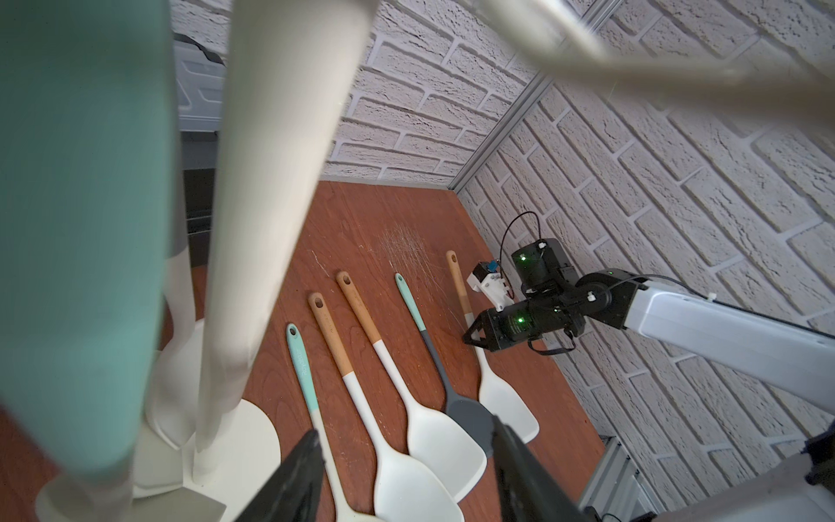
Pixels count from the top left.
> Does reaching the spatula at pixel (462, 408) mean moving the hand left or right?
right
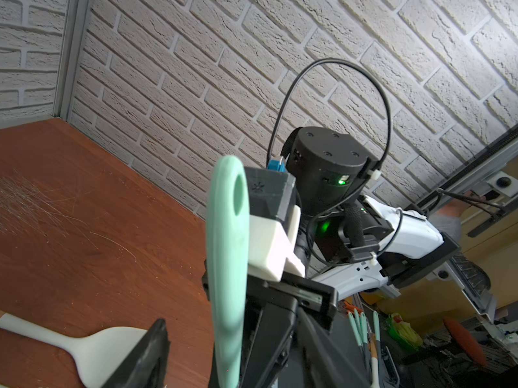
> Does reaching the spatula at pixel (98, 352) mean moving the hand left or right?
left
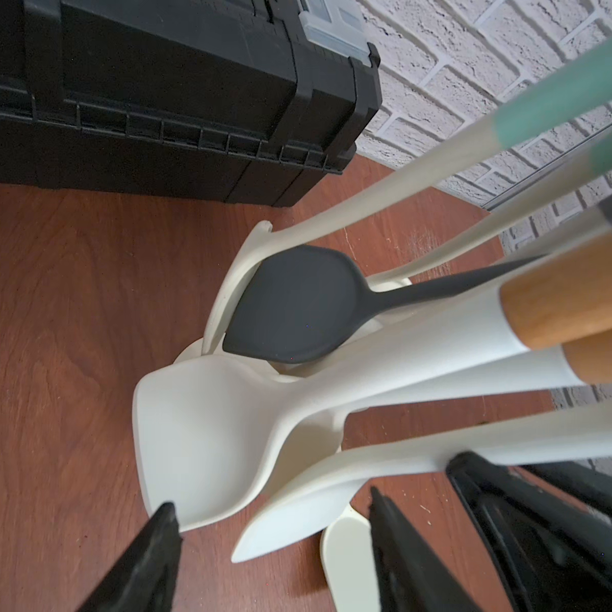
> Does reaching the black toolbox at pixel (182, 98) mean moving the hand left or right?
left
